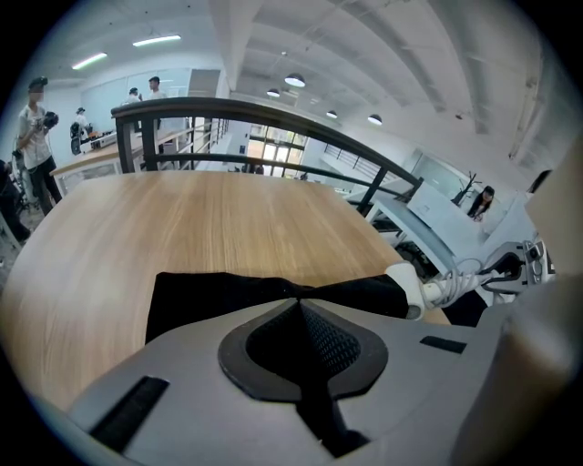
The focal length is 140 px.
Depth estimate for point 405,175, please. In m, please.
0.99
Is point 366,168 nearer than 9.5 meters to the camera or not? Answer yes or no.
yes
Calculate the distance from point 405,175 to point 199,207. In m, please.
1.46
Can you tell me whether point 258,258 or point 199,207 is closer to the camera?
point 258,258
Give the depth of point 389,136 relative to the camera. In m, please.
4.07
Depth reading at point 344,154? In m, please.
5.75
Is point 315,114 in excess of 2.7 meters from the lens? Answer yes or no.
yes
